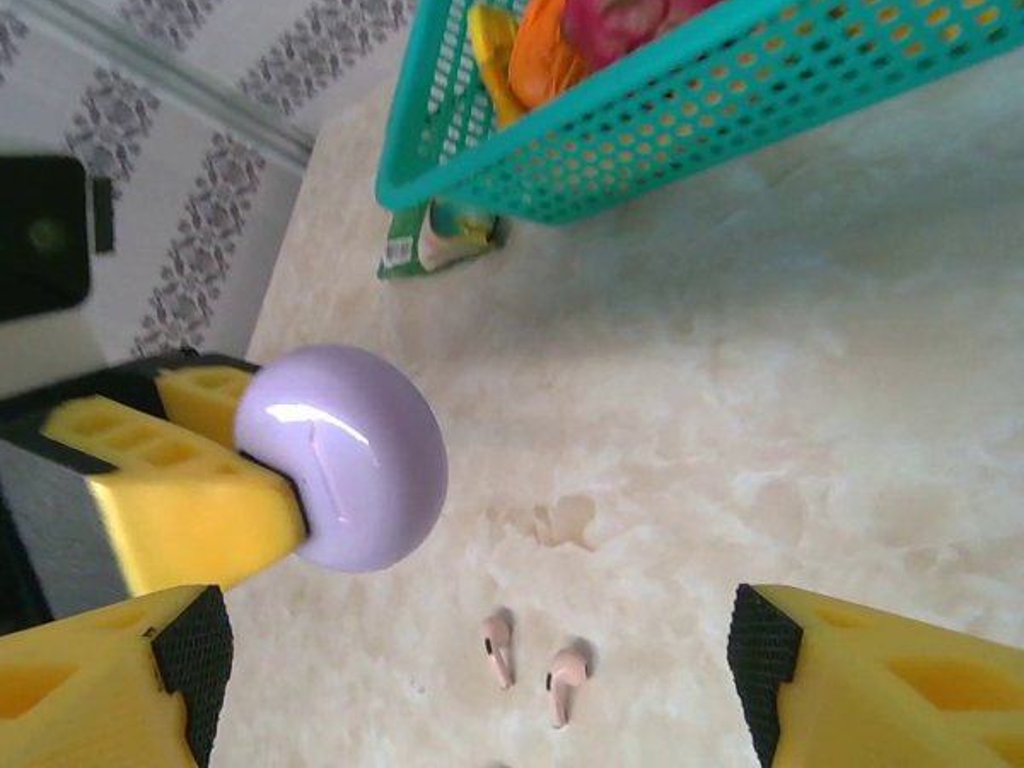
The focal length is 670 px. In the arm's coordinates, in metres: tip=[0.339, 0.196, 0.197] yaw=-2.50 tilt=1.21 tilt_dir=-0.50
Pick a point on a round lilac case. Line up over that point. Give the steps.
Round lilac case: at (328, 417)
Where the gripper would land: (939, 705)
Gap right in the picture ≈ -0.030 m
Gap up in the picture ≈ 0.040 m
Picture right, in the arm's axes = (cos(yaw), sin(yaw)) = (cos(-2.50), sin(-2.50)) = (-0.801, -0.598)
Picture up, in the arm's axes = (-sin(yaw), cos(yaw)) = (0.598, -0.801)
Move = gap right × picture right + gap up × picture up = -0.030 × (-0.801, -0.598) + 0.040 × (0.598, -0.801) = (0.048, -0.014) m
Goal = tip + move = (0.339, 0.196) + (0.048, -0.014) = (0.387, 0.182) m
Distance to move = √(0.048² + (-0.014)²) = 0.050 m
Lined up before moving (within 0.02 m)? 0.050 ≥ 0.02, so no
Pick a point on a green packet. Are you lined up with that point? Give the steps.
Green packet: at (434, 238)
Where the gripper would land: (939, 705)
Gap right in the picture ≈ -0.208 m
Gap up in the picture ≈ 0.309 m
Picture right, in the arm's axes = (cos(yaw), sin(yaw)) = (cos(-2.50), sin(-2.50)) = (-0.801, -0.598)
Picture up, in the arm's axes = (-sin(yaw), cos(yaw)) = (0.598, -0.801)
Move = gap right × picture right + gap up × picture up = -0.208 × (-0.801, -0.598) + 0.309 × (0.598, -0.801) = (0.351, -0.123) m
Goal = tip + move = (0.339, 0.196) + (0.351, -0.123) = (0.690, 0.073) m
Distance to move = √(0.351² + (-0.123)²) = 0.372 m
Lined up (within 0.02 m)? 0.372 ≥ 0.02, so no
